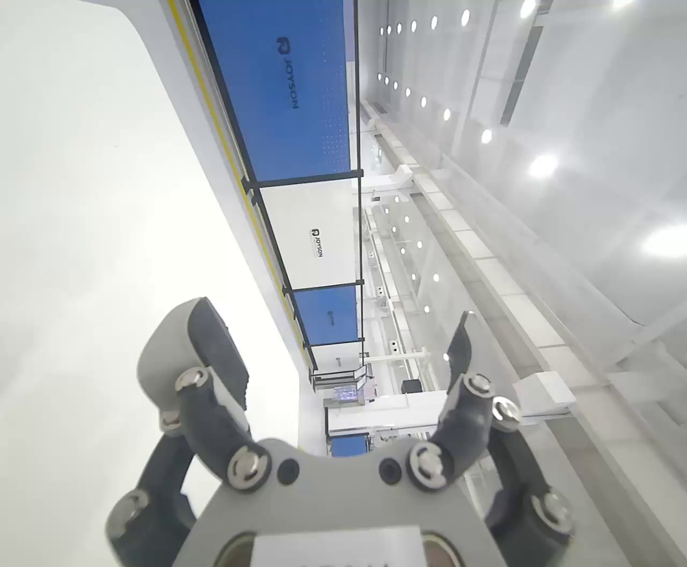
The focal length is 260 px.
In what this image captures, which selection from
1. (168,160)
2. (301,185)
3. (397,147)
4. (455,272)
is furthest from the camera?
(397,147)

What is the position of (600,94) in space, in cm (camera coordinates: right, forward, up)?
(216.0, 185.2, 167.9)

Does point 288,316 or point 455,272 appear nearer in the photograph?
point 288,316

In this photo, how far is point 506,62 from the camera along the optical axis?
2.668m

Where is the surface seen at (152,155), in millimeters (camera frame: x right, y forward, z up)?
(-215, 280, 167)

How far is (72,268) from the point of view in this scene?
0.615 feet

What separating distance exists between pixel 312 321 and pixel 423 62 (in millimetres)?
5013

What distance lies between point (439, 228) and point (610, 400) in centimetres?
333.9

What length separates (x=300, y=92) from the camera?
133.8 centimetres

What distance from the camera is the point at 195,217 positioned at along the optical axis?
35.9 cm

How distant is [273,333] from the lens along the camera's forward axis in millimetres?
713

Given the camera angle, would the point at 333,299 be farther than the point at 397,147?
No

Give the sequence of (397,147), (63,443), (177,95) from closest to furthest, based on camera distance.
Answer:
(63,443) < (177,95) < (397,147)

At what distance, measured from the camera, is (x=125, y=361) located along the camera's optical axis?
0.232 meters

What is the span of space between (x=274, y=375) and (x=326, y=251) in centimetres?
160.8

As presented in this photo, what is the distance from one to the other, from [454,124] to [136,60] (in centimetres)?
471.9

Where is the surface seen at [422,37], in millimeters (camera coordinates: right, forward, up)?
(1486, 4176, 4596)

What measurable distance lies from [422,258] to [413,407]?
2.960 meters

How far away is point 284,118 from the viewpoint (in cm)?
145.0

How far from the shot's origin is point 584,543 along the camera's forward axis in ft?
6.636

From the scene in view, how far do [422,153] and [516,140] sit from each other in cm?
230.5

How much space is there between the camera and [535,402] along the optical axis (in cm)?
240.6

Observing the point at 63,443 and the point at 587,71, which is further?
the point at 587,71
